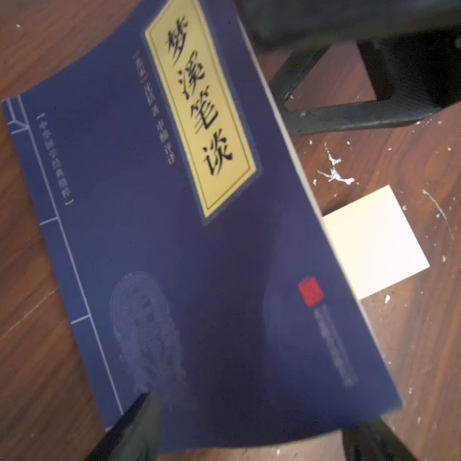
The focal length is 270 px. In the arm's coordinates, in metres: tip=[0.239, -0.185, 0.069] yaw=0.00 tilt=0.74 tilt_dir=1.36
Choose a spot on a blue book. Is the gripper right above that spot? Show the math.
Blue book: pixel (182, 242)
Going straight down, the gripper lands at: (231, 361)
Offset right in the image ≈ -0.027 m
Offset up in the image ≈ 0.051 m
Image right, in the arm's axes = (cos(yaw), sin(yaw)) = (cos(0.00), sin(0.00)) = (1.000, 0.000)
Image up, in the arm's axes = (-sin(yaw), cos(yaw)) = (0.000, 1.000)
Move = offset right · image right + offset up · image up = -0.027 · (1.000, 0.000) + 0.051 · (0.000, 1.000) = (-0.027, 0.051) m
Goal = tip + move = (0.239, -0.185) + (-0.027, 0.051) = (0.212, -0.134) m
Length of the move = √((-0.027)² + 0.051²) = 0.058 m
Lined up (within 0.02 m)? 0.058 ≥ 0.02, so no
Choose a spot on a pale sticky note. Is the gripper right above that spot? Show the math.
Pale sticky note: pixel (375, 242)
Going straight down, the gripper lands at: (231, 361)
Offset right in the image ≈ 0.094 m
Offset up in the image ≈ 0.065 m
Image right, in the arm's axes = (cos(yaw), sin(yaw)) = (cos(0.00), sin(0.00)) = (1.000, 0.000)
Image up, in the arm's axes = (-sin(yaw), cos(yaw)) = (0.000, 1.000)
Move = offset right · image right + offset up · image up = 0.094 · (1.000, 0.000) + 0.065 · (0.000, 1.000) = (0.094, 0.065) m
Goal = tip + move = (0.239, -0.185) + (0.094, 0.065) = (0.333, -0.120) m
Length of the move = √(0.094² + 0.065²) = 0.114 m
Lined up (within 0.02 m)? 0.114 ≥ 0.02, so no
